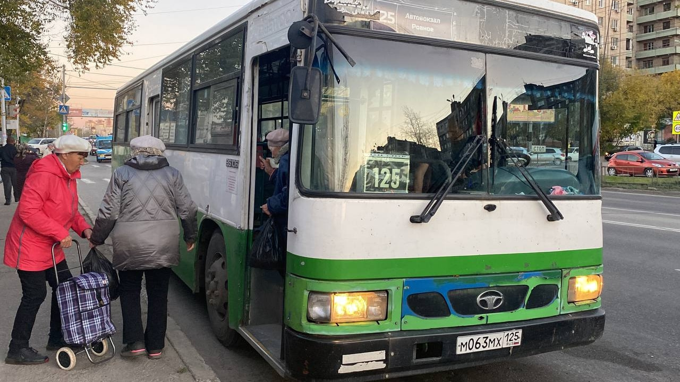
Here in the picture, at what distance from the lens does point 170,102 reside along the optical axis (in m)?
7.51

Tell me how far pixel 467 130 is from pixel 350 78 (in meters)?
0.86

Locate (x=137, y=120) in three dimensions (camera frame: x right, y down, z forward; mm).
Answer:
(-3252, -1128, 9859)

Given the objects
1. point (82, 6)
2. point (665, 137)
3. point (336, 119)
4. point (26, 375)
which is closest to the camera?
point (336, 119)

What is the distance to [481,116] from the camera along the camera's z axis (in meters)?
4.00

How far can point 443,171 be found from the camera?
3893 millimetres

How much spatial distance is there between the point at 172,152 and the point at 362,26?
13.5ft

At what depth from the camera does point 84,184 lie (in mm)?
24156

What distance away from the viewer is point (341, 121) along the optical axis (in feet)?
12.1

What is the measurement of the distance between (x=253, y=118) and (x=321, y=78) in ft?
4.76

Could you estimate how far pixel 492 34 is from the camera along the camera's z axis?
13.4 feet

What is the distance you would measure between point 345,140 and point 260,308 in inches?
70.1

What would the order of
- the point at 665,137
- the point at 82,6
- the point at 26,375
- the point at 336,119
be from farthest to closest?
the point at 665,137
the point at 82,6
the point at 26,375
the point at 336,119

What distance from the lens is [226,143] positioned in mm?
5277

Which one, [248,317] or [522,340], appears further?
[248,317]

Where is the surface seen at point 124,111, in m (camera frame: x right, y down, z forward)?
(-4.09, -1.51, 11.63)

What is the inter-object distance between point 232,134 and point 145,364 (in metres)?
1.96

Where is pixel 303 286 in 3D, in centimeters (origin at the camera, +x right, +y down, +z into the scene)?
(-22, 58, 369)

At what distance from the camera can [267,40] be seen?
4586mm

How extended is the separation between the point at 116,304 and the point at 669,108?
62.1m

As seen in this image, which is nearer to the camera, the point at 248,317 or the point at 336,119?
the point at 336,119

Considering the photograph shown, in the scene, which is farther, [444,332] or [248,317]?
[248,317]

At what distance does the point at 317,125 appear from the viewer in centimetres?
371
